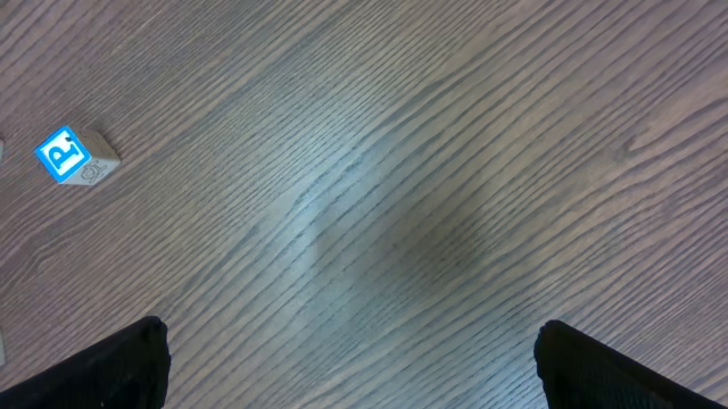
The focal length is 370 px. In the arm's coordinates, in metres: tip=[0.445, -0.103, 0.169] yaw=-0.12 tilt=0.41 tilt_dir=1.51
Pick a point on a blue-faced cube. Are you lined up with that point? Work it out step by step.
Blue-faced cube: at (76, 155)
Spot straight below the gripper: (368, 246)
Offset right in the image ≈ -0.198 m
Offset up in the image ≈ 0.064 m
Image right, in the arm's axes = (cos(yaw), sin(yaw)) = (cos(-0.12), sin(-0.12)) = (0.993, -0.120)
Image up, in the arm's axes = (-sin(yaw), cos(yaw)) = (0.120, 0.993)
Move = offset right · image right + offset up · image up = -0.198 · (0.993, -0.120) + 0.064 · (0.120, 0.993) = (-0.189, 0.087) m
New position = tip + move = (0.445, -0.103) + (-0.189, 0.087) = (0.256, -0.016) m
Length of the move = √((-0.189)² + 0.087²) = 0.208 m
Lined up (within 0.02 m)? 0.208 ≥ 0.02, so no
